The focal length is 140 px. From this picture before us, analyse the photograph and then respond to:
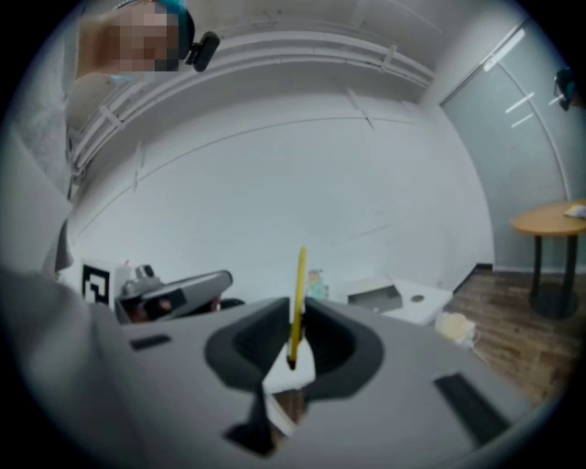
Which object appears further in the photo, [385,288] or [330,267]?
[330,267]

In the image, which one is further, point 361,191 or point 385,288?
point 361,191

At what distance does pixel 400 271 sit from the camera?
3.062 ft

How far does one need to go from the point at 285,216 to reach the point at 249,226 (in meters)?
0.255

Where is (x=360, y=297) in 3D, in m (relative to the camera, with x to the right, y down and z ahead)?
(0.304, 0.309, 0.562)

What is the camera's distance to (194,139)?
3.129 ft

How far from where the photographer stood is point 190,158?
931 mm

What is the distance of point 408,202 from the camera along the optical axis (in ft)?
3.207

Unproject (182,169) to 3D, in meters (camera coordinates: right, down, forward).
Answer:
(-0.944, -0.519, 0.921)

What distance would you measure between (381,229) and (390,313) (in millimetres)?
684

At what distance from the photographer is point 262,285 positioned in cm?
88.8

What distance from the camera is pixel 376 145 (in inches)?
40.12

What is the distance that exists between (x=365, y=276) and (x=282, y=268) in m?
0.612

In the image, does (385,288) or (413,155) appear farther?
(413,155)

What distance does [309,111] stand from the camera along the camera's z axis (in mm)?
1039

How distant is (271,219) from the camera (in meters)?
0.930

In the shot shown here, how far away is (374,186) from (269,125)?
39.66 inches
